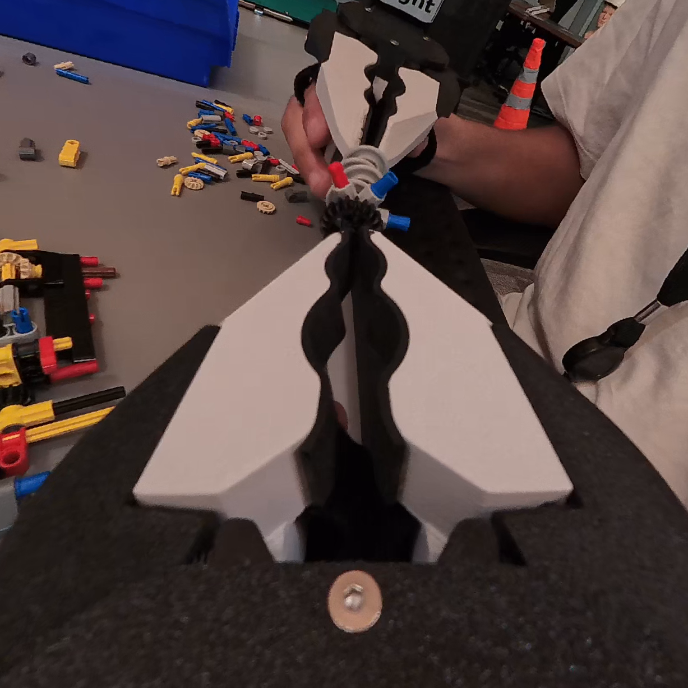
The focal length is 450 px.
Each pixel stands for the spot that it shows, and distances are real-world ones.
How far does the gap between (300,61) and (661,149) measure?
500mm

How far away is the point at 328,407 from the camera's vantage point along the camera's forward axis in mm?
80

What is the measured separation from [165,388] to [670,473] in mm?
235

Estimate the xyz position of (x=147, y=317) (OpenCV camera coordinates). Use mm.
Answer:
(-95, -16, 224)

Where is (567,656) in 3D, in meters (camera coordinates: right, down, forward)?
(0.023, 0.031, 0.049)

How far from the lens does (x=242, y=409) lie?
0.263 ft

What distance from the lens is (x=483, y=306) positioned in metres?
0.28

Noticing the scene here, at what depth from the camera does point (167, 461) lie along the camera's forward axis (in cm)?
7.3

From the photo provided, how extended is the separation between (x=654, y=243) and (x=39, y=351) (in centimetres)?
30.0

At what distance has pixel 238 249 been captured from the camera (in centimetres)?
27.6

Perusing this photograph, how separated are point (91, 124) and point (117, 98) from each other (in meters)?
0.06

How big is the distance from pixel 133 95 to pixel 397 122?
0.980 ft

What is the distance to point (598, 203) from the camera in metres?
0.28

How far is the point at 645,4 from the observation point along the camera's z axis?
0.30 m

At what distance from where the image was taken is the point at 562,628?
0.05 metres

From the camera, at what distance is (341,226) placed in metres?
0.14

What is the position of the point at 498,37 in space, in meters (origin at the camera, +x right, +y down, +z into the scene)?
(1.429, -2.868, 3.796)
